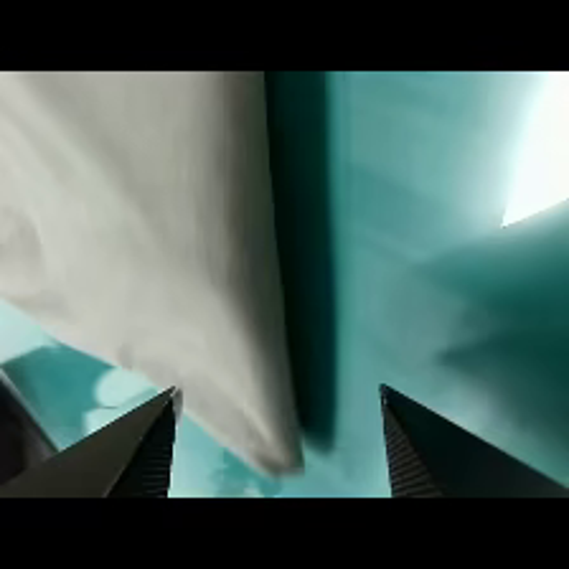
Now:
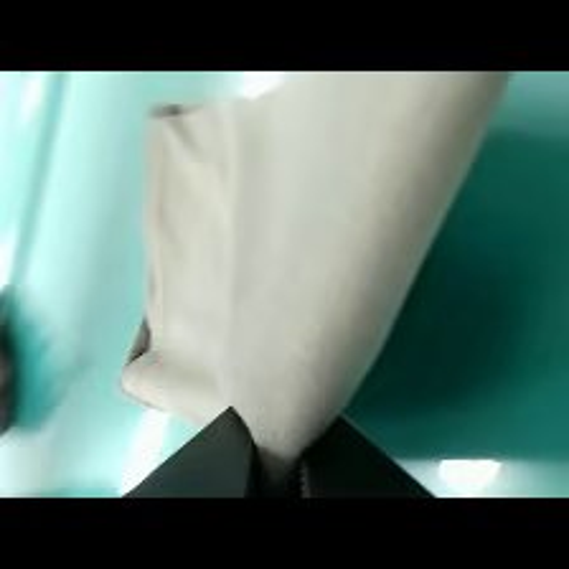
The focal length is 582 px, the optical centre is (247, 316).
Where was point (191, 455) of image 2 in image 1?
on the gripper
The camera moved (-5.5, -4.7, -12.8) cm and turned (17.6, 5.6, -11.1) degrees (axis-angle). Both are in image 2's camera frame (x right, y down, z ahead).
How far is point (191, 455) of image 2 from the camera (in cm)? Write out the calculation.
Match in image 1: it moves with the camera, so can't triangulate
Estimated depth ≈ 12.0 cm
